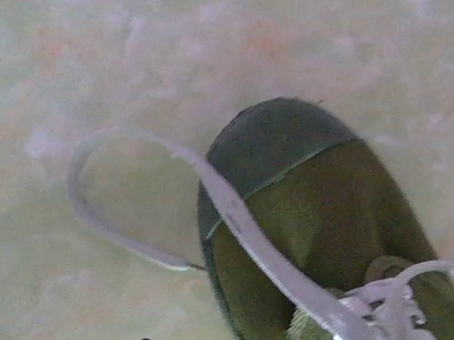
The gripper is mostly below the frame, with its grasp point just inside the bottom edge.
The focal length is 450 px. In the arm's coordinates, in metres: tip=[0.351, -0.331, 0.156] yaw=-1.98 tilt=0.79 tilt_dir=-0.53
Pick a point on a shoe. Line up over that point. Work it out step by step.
Shoe: at (327, 231)
Spot straight below the gripper: (254, 329)
Gap right in the image ≈ 0.030 m
Gap up in the image ≈ 0.041 m
Image right, in the arm's axes = (cos(yaw), sin(yaw)) = (cos(-1.98), sin(-1.98)) = (-0.398, -0.917)
Image up, in the arm's axes = (-sin(yaw), cos(yaw)) = (0.917, -0.398)
Move = gap right × image right + gap up × image up = 0.030 × (-0.398, -0.917) + 0.041 × (0.917, -0.398) = (0.026, -0.044) m
Target = tip + move = (0.351, -0.331) + (0.026, -0.044) = (0.377, -0.375) m
Length of the move = √(0.026² + (-0.044)²) = 0.051 m
Lined up to begin with (within 0.02 m)? 0.051 ≥ 0.02, so no
